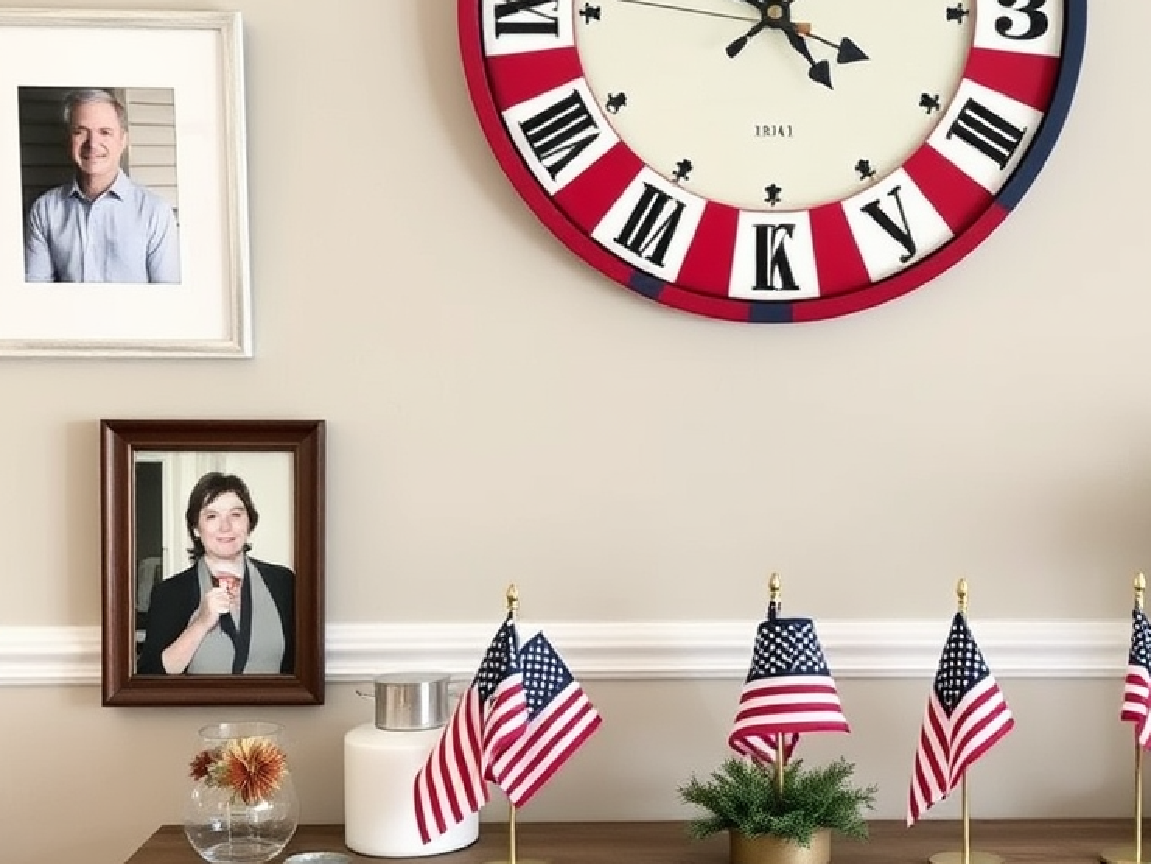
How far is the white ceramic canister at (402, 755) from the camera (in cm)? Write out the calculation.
Edge pixels: (410, 675), (410, 857)
True span ≈ 22.6 cm
Span in the image = 857 − 675 = 182 px
Focal length ≈ 1890 px
Depth = focal length × true span / span in the image = 1890 × 22.6 / 182 = 234.7 cm
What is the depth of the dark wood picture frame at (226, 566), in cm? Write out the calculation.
Edge pixels: (220, 420), (220, 710)
True span ≈ 38.2 cm
Span in the image = 710 − 420 = 290 px
Depth = focal length × true span / span in the image = 1890 × 38.2 / 290 = 249.0 cm
